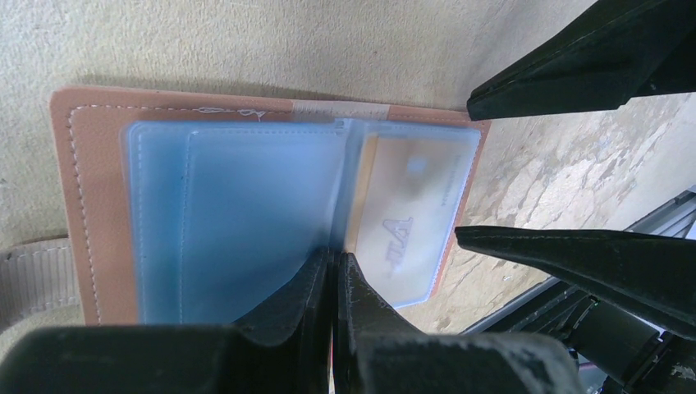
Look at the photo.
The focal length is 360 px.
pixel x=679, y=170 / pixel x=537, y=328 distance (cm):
25.4
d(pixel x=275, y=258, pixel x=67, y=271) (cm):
6.1
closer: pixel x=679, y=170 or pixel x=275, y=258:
pixel x=275, y=258
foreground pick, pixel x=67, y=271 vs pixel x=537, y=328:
pixel x=67, y=271
